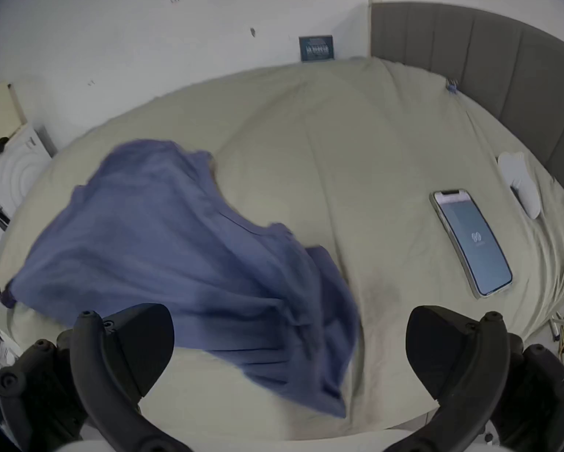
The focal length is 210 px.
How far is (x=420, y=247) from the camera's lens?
7.46 inches

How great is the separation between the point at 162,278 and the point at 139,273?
0.127 feet

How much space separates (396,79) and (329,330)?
25.00 inches

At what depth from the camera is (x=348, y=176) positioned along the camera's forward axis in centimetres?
25.9

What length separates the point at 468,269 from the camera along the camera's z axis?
0.162m

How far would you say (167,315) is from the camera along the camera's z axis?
0.096 metres

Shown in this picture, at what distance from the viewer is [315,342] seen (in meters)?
0.145

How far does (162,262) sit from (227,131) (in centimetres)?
27.7

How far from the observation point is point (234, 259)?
20.5 cm

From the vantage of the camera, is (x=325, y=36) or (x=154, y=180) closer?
(x=154, y=180)

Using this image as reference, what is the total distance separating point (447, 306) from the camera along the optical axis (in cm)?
15.0

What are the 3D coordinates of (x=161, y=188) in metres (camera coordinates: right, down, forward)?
(-0.178, -0.051, 0.272)

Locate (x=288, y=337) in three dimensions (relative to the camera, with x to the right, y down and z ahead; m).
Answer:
(0.004, 0.090, 0.154)

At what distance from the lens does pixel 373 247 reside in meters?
0.199

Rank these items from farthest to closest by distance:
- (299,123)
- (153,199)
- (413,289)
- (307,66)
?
1. (307,66)
2. (299,123)
3. (153,199)
4. (413,289)

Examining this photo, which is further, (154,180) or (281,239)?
(154,180)

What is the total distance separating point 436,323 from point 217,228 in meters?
0.207

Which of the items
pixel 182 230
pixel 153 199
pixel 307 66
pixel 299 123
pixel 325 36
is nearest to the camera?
pixel 182 230

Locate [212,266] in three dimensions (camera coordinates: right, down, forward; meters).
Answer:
(-0.071, 0.042, 0.205)

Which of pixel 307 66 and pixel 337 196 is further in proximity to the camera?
pixel 307 66

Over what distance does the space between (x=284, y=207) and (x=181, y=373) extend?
21.0cm

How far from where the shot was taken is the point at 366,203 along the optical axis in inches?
9.12

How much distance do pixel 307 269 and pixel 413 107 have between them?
1.380 ft
